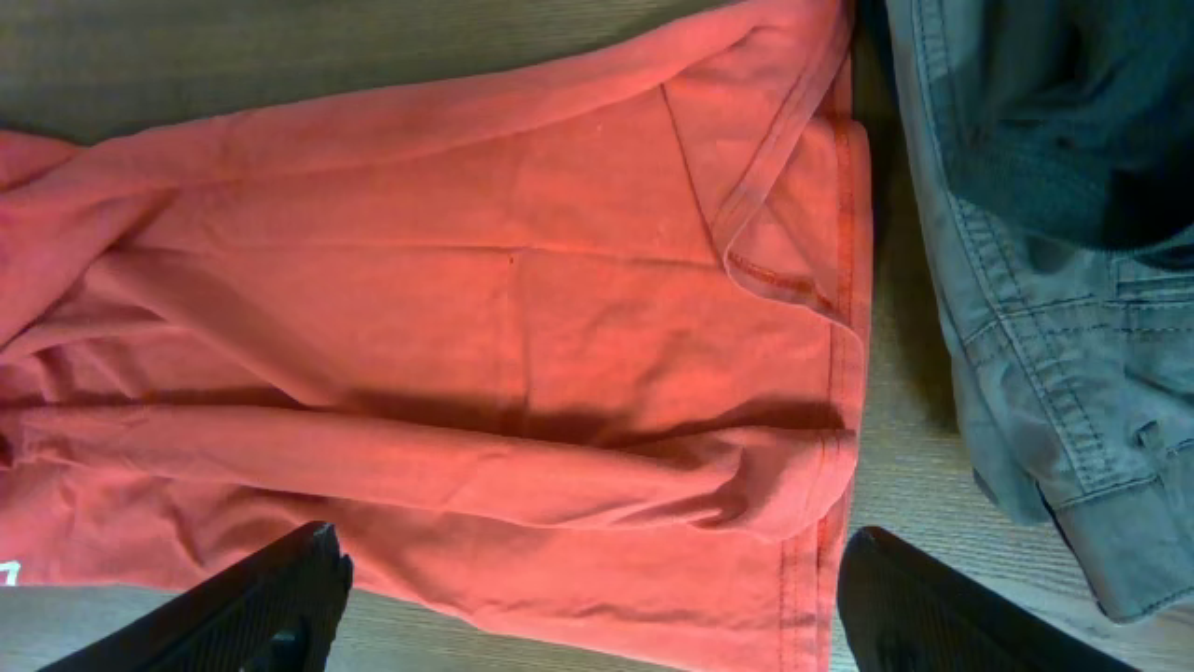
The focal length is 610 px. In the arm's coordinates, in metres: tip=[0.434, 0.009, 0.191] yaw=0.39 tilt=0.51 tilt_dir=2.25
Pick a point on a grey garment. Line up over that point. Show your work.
Grey garment: at (1068, 318)
Where the gripper would land: (659, 433)
Offset right in the picture ≈ 0.137 m
Offset up in the picture ≈ 0.047 m
Picture right, in the arm's axes = (cos(yaw), sin(yaw)) = (cos(0.39), sin(0.39)) = (0.925, 0.380)
Picture up, in the arm's axes = (-sin(yaw), cos(yaw)) = (-0.380, 0.925)
Move = offset right × picture right + offset up × picture up = 0.137 × (0.925, 0.380) + 0.047 × (-0.380, 0.925) = (0.109, 0.096) m
Goal = tip + move = (0.434, 0.009) + (0.109, 0.096) = (0.543, 0.105) m
Distance to move = √(0.109² + 0.096²) = 0.145 m
Lined up already (within 0.02 m)? 0.145 ≥ 0.02, so no
